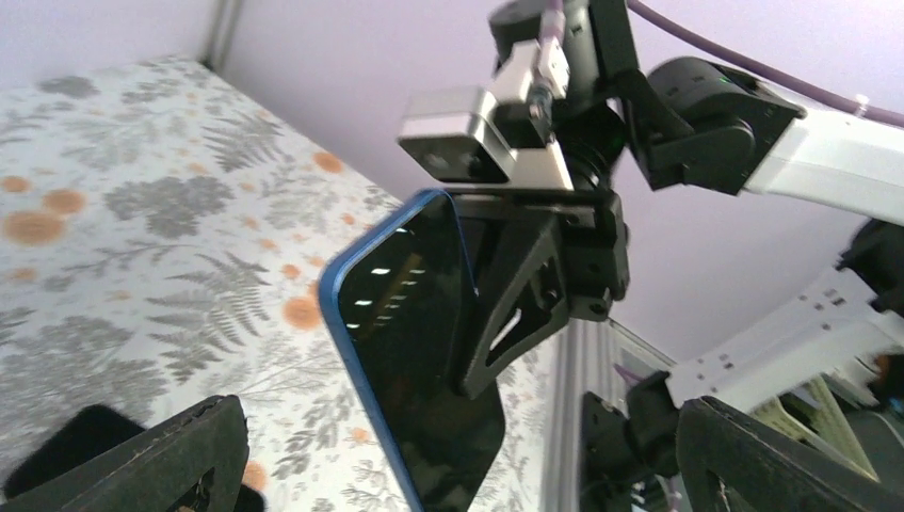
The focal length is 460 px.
Give me the range from the camera to the phone located at column 397, row 283.
15.5cm
Where does the phone located at column 397, row 283 sit laterally compared with the fingertips?
2.2cm left
